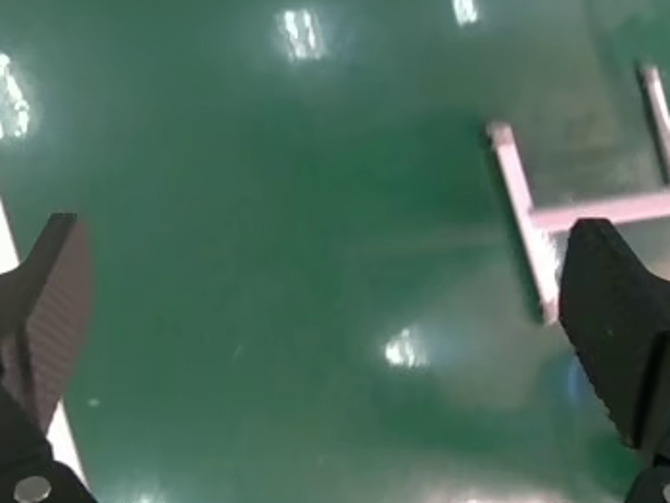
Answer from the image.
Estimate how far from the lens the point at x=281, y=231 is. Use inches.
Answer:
approx. 51.8 in
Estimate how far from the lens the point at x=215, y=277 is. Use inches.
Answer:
approx. 48.3 in
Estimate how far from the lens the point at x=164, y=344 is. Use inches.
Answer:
approx. 45.8 in
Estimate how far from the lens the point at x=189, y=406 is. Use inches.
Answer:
approx. 46.5 in
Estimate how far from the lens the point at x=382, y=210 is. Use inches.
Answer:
approx. 58.1 in
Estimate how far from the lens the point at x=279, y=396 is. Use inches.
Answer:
approx. 50.7 in
